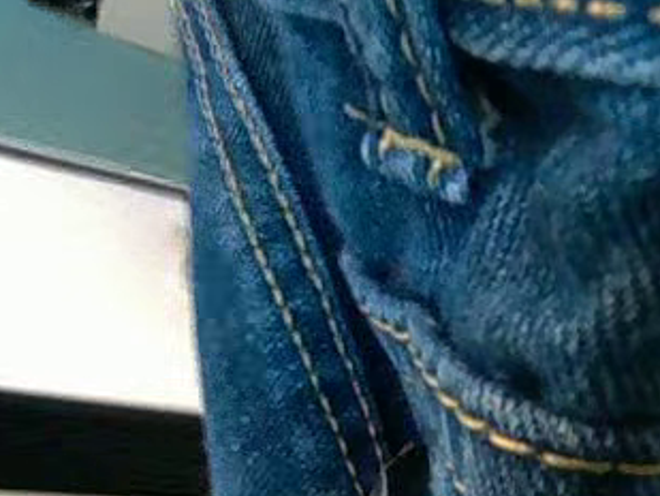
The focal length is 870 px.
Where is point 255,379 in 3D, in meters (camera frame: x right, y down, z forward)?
(-0.009, 0.016, 0.106)

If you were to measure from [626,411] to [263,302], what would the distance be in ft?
0.18

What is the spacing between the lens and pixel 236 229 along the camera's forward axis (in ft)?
0.34

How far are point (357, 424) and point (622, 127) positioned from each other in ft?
0.18

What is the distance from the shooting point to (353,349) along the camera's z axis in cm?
10.1

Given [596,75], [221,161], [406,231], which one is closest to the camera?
[596,75]

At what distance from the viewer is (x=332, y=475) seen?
0.337 feet

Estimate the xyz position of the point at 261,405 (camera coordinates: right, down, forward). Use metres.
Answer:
(-0.008, 0.019, 0.106)

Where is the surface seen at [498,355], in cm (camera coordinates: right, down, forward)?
(1.2, 0.8, 6.3)

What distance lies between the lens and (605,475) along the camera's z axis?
0.194 ft

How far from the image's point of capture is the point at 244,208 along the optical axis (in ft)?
0.34

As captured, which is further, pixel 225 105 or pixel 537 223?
pixel 225 105

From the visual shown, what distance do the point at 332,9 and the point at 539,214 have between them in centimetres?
2.7

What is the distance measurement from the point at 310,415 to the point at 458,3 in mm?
55

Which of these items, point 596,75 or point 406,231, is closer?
point 596,75

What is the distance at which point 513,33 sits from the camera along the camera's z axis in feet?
0.20

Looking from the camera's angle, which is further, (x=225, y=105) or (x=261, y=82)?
(x=225, y=105)

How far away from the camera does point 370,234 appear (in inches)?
3.42

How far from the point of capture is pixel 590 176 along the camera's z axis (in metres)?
0.06

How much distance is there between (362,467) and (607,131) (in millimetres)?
56

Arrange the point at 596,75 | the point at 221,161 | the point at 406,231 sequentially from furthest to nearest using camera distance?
the point at 221,161 > the point at 406,231 > the point at 596,75

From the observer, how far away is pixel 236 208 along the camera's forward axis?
105mm
